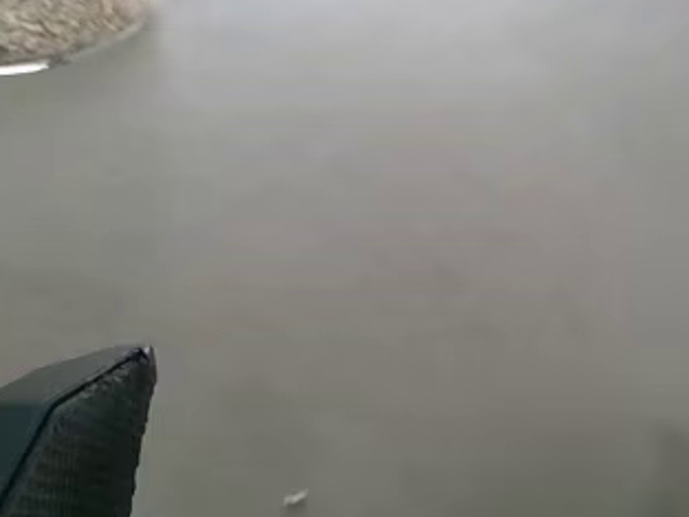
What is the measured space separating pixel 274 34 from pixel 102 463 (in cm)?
15.1

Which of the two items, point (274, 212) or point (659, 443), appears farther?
point (274, 212)

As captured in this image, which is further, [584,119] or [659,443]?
[584,119]

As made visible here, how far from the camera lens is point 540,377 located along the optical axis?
0.123 m

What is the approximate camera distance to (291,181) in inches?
6.61

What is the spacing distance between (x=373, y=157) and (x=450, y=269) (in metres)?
0.037

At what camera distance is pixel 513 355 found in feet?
0.417

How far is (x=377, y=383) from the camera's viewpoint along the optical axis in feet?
0.409

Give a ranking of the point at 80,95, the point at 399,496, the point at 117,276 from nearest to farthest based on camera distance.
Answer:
the point at 399,496, the point at 117,276, the point at 80,95

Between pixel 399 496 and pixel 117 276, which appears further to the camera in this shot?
pixel 117 276

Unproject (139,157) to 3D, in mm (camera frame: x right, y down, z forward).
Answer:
(-42, -21, 181)

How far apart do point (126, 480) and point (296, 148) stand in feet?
0.327

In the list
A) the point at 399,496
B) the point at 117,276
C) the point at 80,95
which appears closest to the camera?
the point at 399,496

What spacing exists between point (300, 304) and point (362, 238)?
0.062ft

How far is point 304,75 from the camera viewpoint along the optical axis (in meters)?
0.199

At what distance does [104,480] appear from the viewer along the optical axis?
0.273 feet

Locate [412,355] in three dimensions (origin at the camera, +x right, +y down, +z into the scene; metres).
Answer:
(0.010, 0.014, 0.129)

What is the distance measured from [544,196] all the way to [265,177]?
0.053 meters

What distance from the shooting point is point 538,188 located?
159 mm

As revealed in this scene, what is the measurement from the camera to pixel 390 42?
20.6 cm

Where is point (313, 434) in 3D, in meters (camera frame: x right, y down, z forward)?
(-0.004, 0.024, 0.117)

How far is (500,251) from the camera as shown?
0.146 metres
